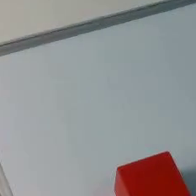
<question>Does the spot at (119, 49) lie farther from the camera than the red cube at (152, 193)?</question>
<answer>yes</answer>
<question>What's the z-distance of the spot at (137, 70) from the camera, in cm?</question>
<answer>55.7 centimeters.</answer>
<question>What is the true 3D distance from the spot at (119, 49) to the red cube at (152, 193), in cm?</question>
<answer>20.7 centimeters or so.</answer>
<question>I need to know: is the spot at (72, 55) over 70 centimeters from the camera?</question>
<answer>no</answer>
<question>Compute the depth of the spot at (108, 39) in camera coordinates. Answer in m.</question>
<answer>I'd estimate 0.581 meters.</answer>
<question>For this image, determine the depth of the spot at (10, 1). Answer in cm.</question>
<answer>Roughly 61.3 centimeters.</answer>
